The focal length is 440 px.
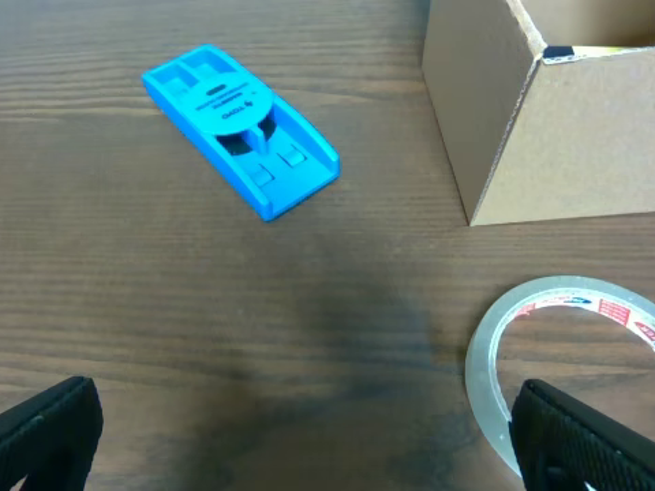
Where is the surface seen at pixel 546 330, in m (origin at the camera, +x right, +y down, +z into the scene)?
(0.096, 0.038, 0.201)

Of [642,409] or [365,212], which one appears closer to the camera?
[642,409]

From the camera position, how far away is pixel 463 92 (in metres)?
0.223

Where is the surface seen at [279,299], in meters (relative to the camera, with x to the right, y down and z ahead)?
(-0.024, 0.026, 0.213)

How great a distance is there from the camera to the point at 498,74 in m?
0.180

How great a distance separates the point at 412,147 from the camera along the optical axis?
264 millimetres

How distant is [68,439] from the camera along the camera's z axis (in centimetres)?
8.5

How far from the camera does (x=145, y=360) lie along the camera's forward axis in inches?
7.78

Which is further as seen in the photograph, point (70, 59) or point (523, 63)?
point (70, 59)

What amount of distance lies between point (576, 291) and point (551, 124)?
0.247ft

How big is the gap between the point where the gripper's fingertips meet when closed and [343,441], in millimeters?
95

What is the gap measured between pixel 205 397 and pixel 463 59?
199mm

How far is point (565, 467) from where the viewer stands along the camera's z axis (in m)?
0.082

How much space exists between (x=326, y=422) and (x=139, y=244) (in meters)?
0.134

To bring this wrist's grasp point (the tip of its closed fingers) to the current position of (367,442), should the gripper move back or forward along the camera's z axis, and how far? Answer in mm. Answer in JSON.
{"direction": "forward", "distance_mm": 82}

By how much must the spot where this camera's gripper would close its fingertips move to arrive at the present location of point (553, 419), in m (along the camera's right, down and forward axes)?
(0.048, -0.002, -0.011)

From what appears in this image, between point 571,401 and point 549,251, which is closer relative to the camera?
point 571,401

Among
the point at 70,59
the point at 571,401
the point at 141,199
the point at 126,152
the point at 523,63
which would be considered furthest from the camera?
the point at 70,59

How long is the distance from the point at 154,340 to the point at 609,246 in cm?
22.4

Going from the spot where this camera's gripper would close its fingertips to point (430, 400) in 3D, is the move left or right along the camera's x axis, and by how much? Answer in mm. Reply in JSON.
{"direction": "right", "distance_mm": 49}

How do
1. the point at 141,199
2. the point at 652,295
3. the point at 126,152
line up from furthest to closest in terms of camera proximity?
the point at 126,152 > the point at 141,199 > the point at 652,295

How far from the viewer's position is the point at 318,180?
24.1 cm

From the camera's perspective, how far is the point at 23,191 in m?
0.256

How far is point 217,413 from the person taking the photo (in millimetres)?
184

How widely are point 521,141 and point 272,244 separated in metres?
0.124

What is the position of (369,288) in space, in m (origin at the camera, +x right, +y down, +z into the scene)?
(0.019, 0.021, 0.214)

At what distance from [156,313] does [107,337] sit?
2.5cm
